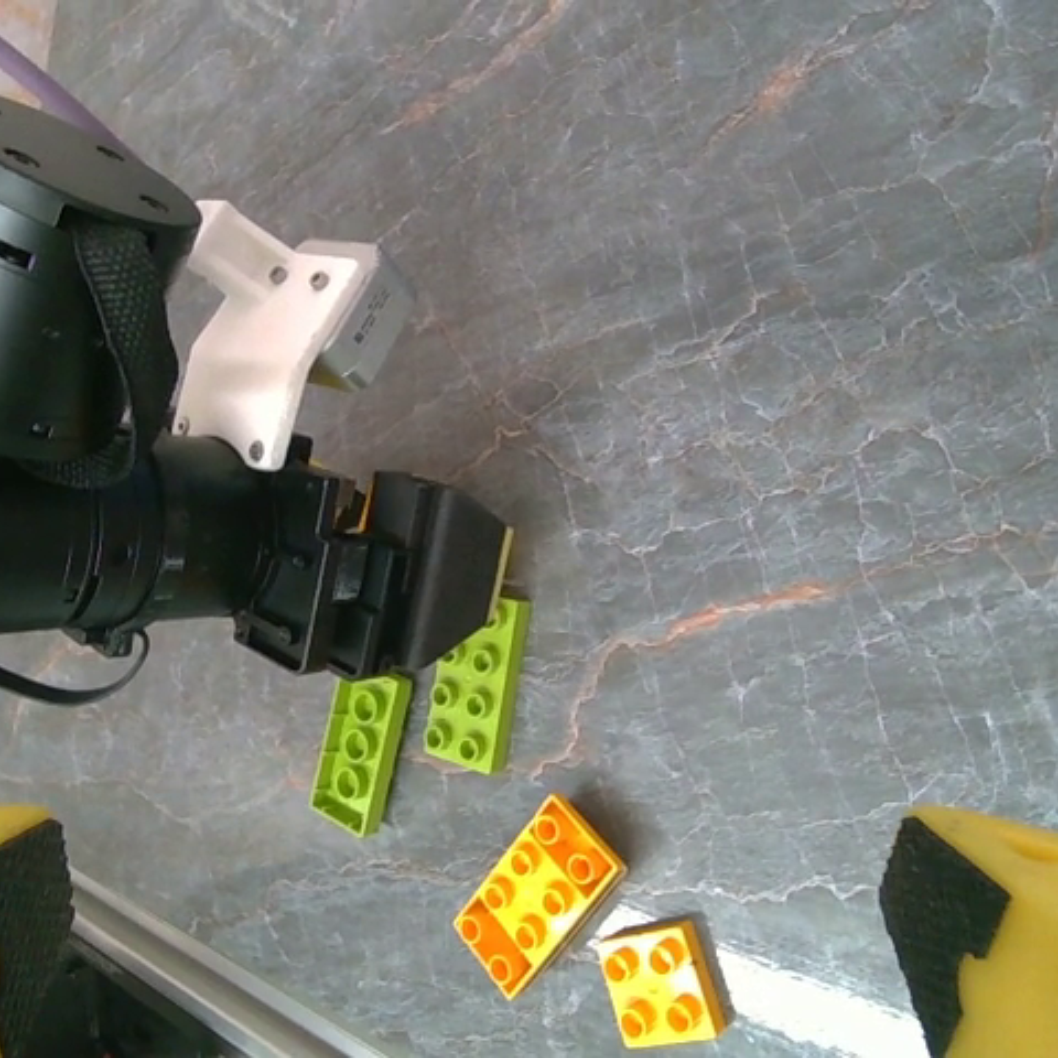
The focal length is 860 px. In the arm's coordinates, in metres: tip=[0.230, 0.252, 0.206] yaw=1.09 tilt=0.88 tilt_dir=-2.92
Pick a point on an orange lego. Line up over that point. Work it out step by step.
Orange lego: pixel (558, 869)
Going straight down, the gripper lands at: (893, 740)
Gap right in the picture ≈ -0.100 m
Gap up in the picture ≈ -0.044 m
Picture right, in the arm's axes = (cos(yaw), sin(yaw)) = (cos(1.09), sin(1.09)) = (0.462, 0.887)
Picture up, in the arm's axes = (-sin(yaw), cos(yaw)) = (-0.887, 0.462)
Move = gap right · picture right + gap up · picture up = -0.100 · (0.462, 0.887) + (-0.044) · (-0.887, 0.462) = (-0.007, -0.109) m
Goal = tip + move = (0.230, 0.252) + (-0.007, -0.109) = (0.223, 0.143) m
Distance to move = √((-0.007)² + (-0.109)²) = 0.109 m
Already lined up (within 0.02 m)? 0.109 ≥ 0.02, so no
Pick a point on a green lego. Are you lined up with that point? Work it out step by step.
Green lego: pixel (474, 684)
Going straight down, the gripper lands at: (893, 740)
Gap right in the picture ≈ -0.140 m
Gap up in the picture ≈ 0.015 m
Picture right, in the arm's axes = (cos(yaw), sin(yaw)) = (cos(1.09), sin(1.09)) = (0.462, 0.887)
Picture up, in the arm's axes = (-sin(yaw), cos(yaw)) = (-0.887, 0.462)
Move = gap right · picture right + gap up · picture up = -0.140 · (0.462, 0.887) + 0.015 · (-0.887, 0.462) = (-0.078, -0.117) m
Goal = tip + move = (0.230, 0.252) + (-0.078, -0.117) = (0.152, 0.135) m
Distance to move = √((-0.078)² + (-0.117)²) = 0.141 m
Lined up (within 0.02 m)? 0.141 ≥ 0.02, so no
